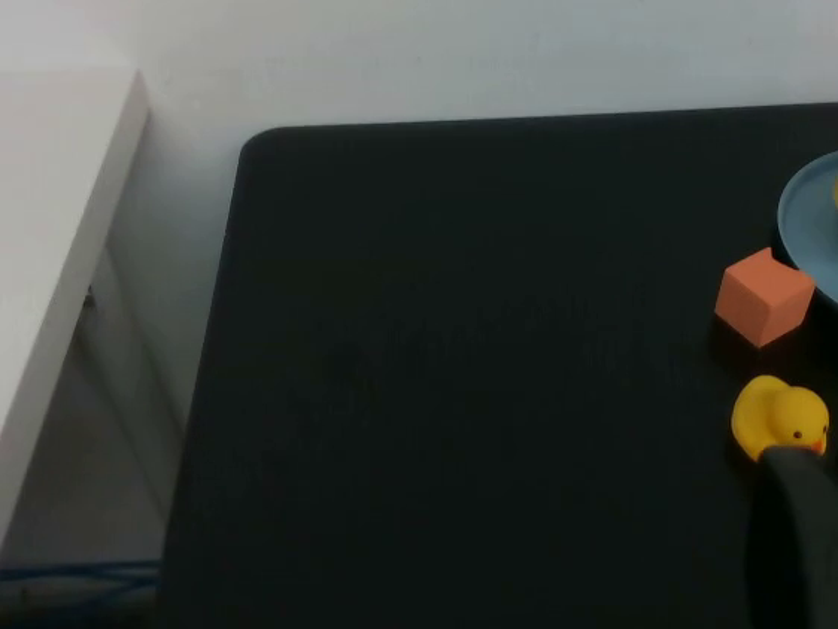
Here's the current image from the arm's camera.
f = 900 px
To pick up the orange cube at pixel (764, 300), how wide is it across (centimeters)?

About 5.7cm.

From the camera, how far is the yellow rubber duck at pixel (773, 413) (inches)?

About 19.0in.

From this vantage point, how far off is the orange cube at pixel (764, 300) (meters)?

About 0.538m.

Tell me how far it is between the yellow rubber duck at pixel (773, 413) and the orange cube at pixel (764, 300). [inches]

About 3.2in.

